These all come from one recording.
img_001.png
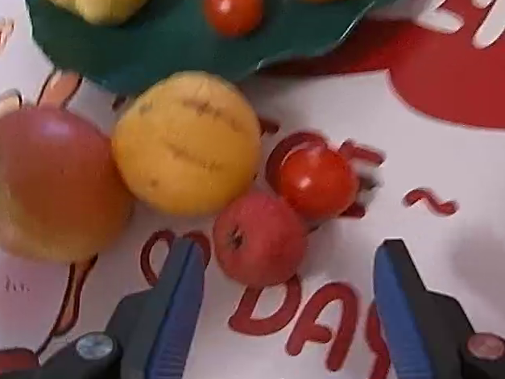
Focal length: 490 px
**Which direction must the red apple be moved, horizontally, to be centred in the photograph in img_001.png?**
right

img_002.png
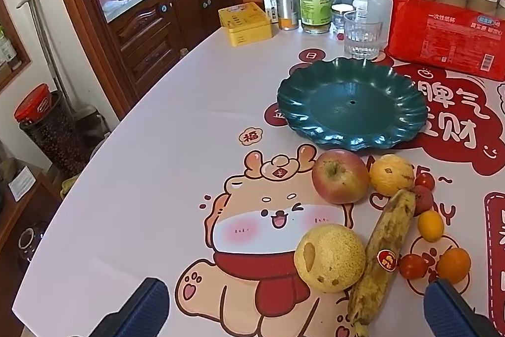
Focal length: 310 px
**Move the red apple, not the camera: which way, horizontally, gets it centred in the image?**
left

